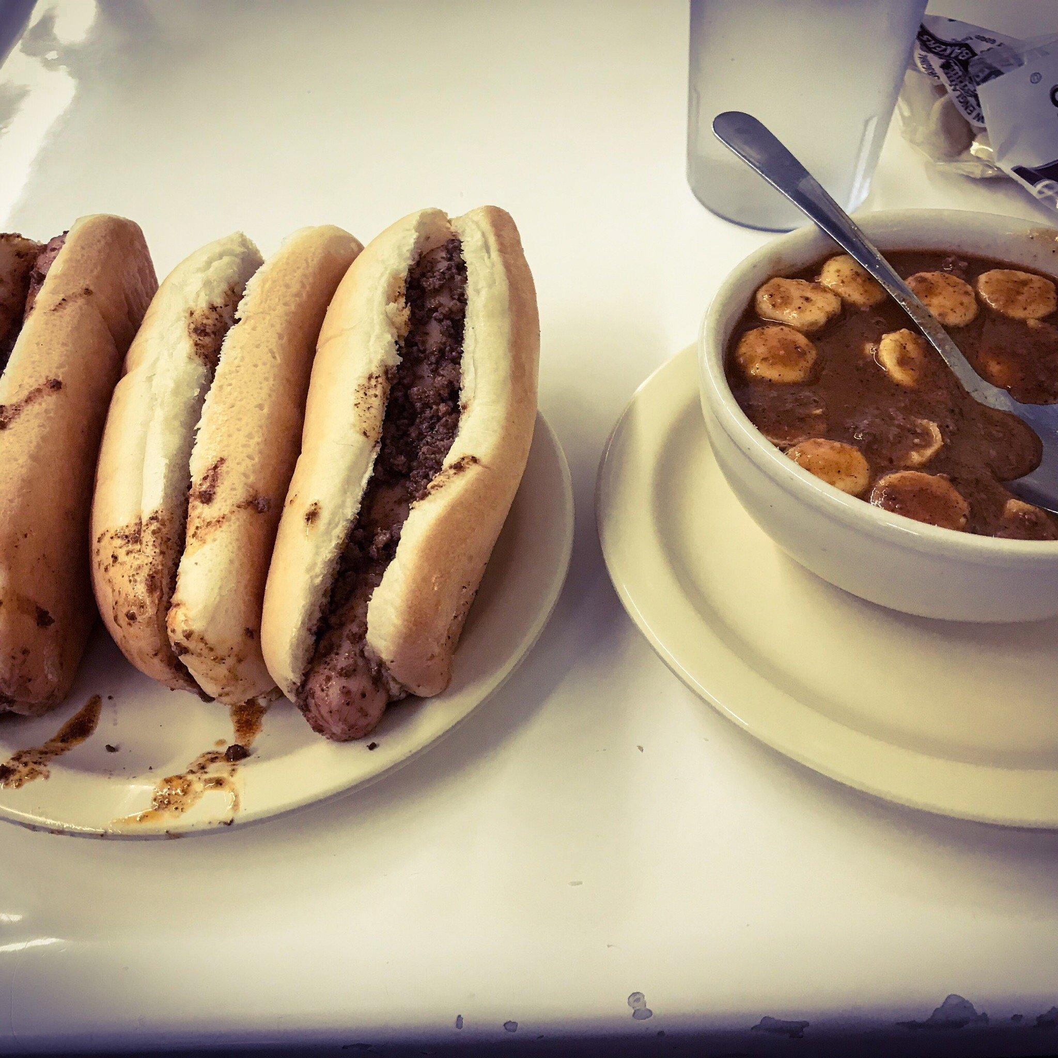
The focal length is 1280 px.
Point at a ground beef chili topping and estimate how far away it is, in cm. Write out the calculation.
Pixel: (391, 483)
Edges: (324, 733), (455, 243)
Size in the image = sqrt((455 - 324)^2 + (733 - 243)^2) = 507 px
Physical size: about 13.4 cm
Distance from the camera = focal length * physical size / size in the image = 1280 * 13.4 / 507 = 33.8 cm
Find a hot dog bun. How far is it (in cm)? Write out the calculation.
Pixel: (355, 448)
Edges: (333, 735), (473, 211)
Size in the image = sqrt((473 - 333)^2 + (735 - 211)^2) = 542 px
Physical size: about 13.8 cm
Distance from the camera = focal length * physical size / size in the image = 1280 * 13.8 / 542 = 32.6 cm
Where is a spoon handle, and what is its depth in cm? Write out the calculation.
Pixel: (844, 235)
Edges: (726, 112), (1009, 408)
Size in the image = sqrt((1009 - 726)^2 + (408 - 112)^2) = 410 px
Physical size: about 10.9 cm
Distance from the camera = focal length * physical size / size in the image = 1280 * 10.9 / 410 = 34.0 cm
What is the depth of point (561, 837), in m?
0.301
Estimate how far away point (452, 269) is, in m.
0.364
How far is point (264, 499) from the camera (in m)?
0.329
